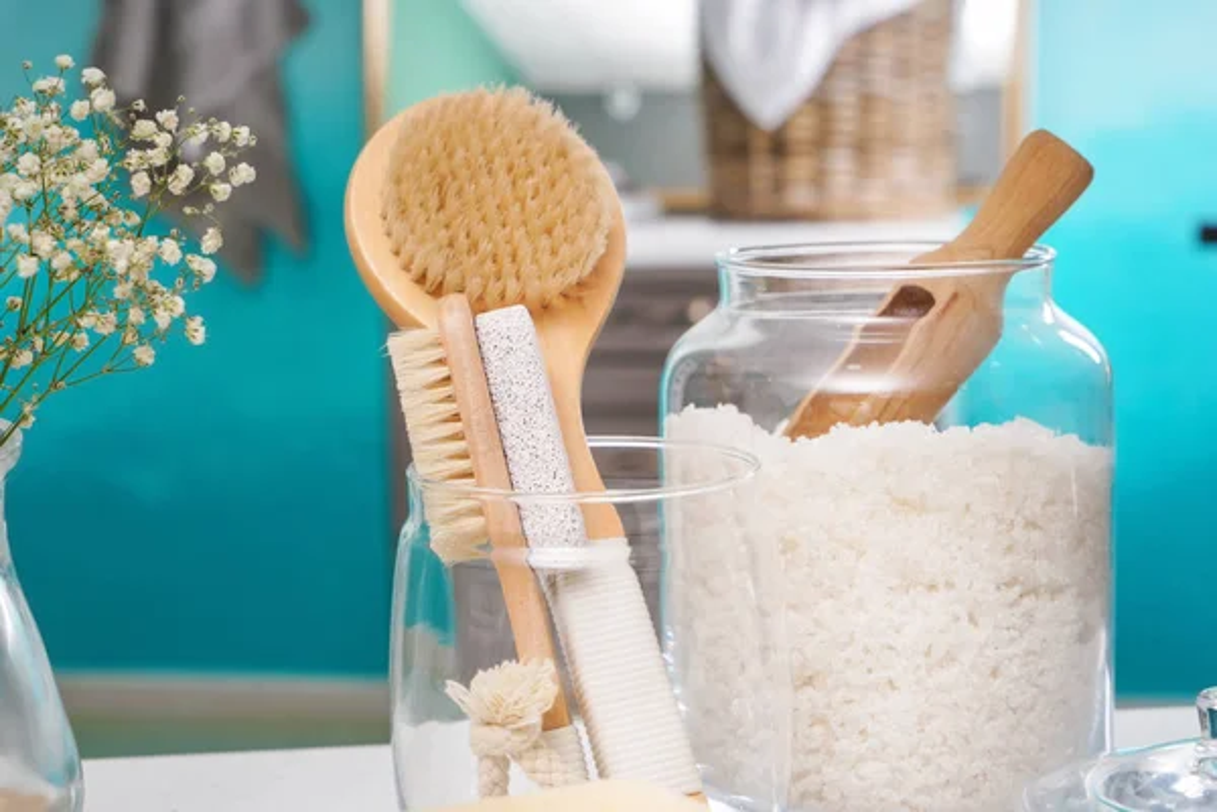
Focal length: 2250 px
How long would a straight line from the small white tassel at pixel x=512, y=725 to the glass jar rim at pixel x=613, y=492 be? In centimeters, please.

7.7 cm

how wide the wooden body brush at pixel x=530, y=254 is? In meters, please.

0.079 m

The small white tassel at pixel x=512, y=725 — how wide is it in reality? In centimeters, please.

3.8 cm

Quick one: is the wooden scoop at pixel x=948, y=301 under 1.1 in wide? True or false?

False

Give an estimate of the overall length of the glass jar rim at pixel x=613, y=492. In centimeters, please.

11.4 cm

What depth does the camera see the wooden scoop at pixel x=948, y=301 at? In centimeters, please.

82.9 cm

